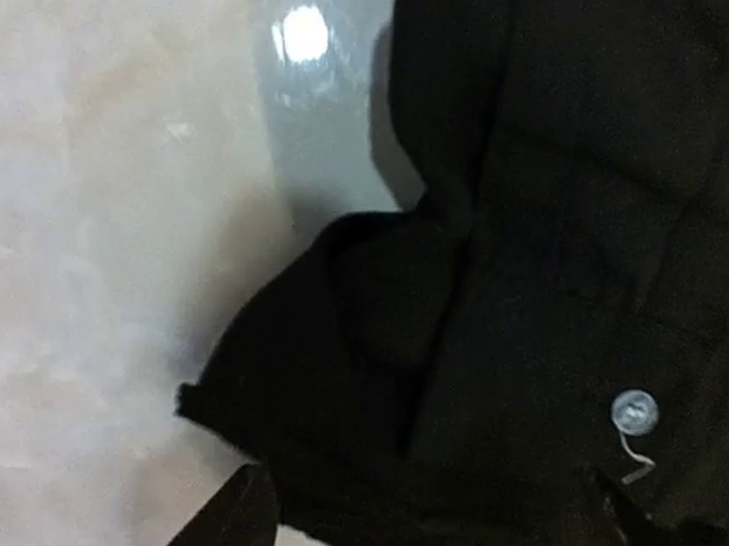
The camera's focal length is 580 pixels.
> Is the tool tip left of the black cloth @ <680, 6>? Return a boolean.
true
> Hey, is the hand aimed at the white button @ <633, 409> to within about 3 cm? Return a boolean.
false
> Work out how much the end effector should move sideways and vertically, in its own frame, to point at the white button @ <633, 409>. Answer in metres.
0.06 right, 0.02 down
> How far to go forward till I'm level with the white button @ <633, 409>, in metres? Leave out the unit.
0.04
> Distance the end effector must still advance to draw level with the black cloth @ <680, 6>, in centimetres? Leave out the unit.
9
